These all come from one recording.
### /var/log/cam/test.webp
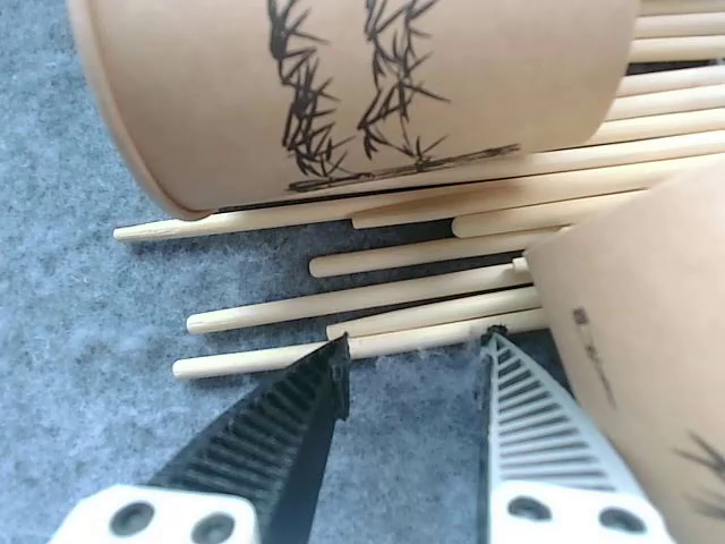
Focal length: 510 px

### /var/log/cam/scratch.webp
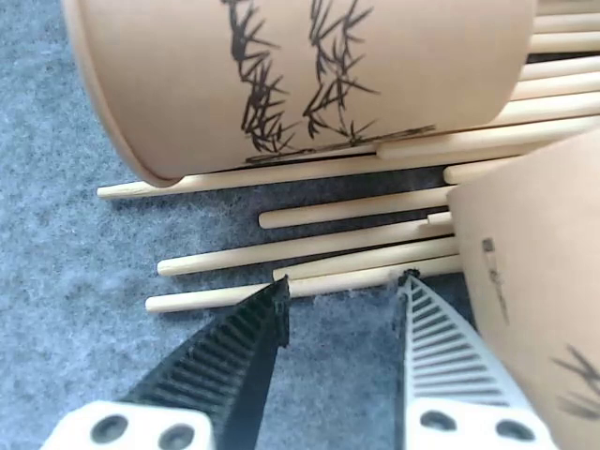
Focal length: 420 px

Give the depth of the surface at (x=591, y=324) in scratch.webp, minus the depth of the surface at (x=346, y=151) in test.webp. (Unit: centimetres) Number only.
-2.5

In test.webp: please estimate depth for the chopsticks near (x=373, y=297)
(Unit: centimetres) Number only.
13.6

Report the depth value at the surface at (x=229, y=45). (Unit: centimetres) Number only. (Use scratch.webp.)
8.1

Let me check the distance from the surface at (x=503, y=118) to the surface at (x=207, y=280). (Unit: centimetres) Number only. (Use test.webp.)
9.6

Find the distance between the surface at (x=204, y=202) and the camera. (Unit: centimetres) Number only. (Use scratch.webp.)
14.9

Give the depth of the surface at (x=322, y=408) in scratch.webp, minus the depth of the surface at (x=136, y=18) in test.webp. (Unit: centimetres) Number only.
6.0

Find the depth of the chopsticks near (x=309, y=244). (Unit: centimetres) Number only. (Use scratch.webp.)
13.7

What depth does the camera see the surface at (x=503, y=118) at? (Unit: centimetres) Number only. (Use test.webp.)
9.2

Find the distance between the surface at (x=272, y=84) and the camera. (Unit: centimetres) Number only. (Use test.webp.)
8.3

